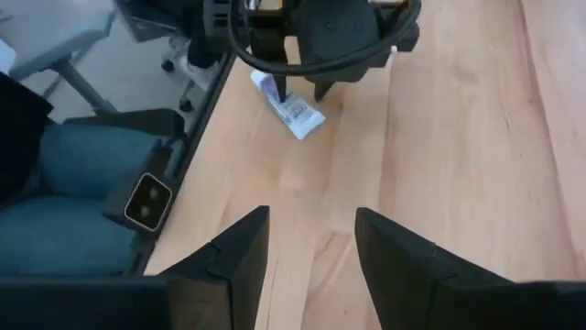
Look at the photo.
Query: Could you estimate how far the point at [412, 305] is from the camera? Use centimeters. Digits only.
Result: 7.6
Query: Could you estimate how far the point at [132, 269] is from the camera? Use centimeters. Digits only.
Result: 27.0
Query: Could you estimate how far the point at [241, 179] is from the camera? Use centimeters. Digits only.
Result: 29.7
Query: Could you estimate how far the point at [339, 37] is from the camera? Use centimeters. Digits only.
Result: 19.2
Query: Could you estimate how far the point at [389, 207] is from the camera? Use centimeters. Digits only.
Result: 25.4
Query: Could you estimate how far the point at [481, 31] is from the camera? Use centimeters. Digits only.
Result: 33.4
